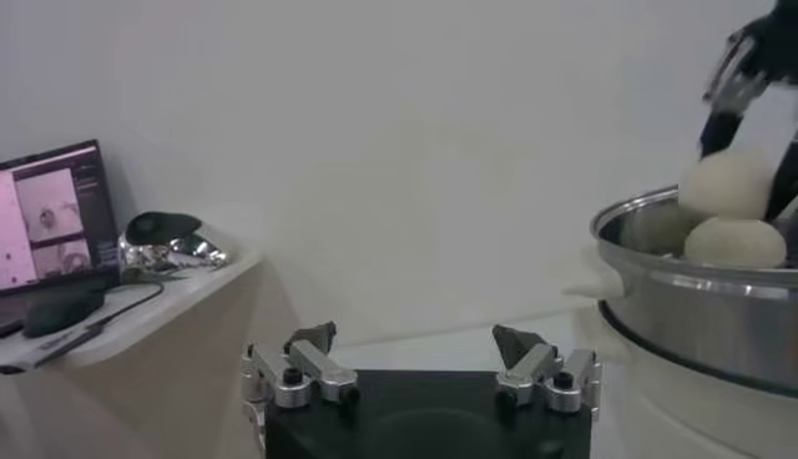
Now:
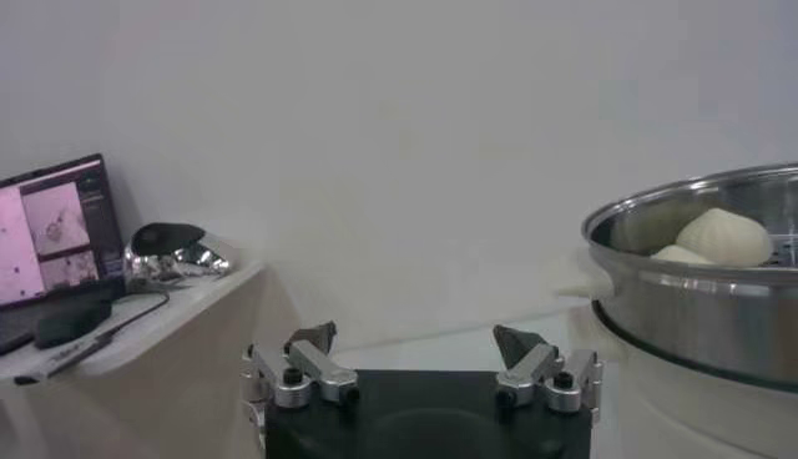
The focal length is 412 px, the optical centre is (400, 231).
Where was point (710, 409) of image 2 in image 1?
[722, 416]
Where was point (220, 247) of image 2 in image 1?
[216, 238]
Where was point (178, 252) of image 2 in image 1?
[174, 242]
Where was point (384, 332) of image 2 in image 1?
[382, 329]
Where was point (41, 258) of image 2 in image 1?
[34, 245]
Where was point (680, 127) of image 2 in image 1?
[688, 128]
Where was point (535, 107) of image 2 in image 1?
[541, 104]
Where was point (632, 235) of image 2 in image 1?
[643, 234]
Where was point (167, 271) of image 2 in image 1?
[162, 261]
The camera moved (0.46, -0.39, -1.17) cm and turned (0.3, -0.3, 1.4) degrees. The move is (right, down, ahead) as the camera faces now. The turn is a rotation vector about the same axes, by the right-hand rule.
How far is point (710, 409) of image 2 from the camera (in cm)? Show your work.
In image 1: (722, 416)
Lens distortion: small
Corrected for the turn = (722, 416) rotated by (-0.3, 0.3, -1.4) degrees = (731, 411)
Parallax in x = 731 - 710 = 21 px
Pixels from centre = 731 - 400 = 331 px
Depth = (focal length * move right - pixels from centre * move ahead) / parallax = (412 * 0.46 - 331 * (-1.17)) / 21 = (189.52 - (-387.27)) / 21 = 576.79 / 21 = 27.5 cm
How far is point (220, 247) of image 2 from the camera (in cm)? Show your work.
In image 1: (216, 238)
Lens distortion: small
Corrected for the turn = (216, 238) rotated by (-0.3, 0.3, -1.4) degrees = (219, 245)
Parallax in y = 245 - 247 = -2 px, too small to triangulate
Depth by eye ~ 71.1 cm
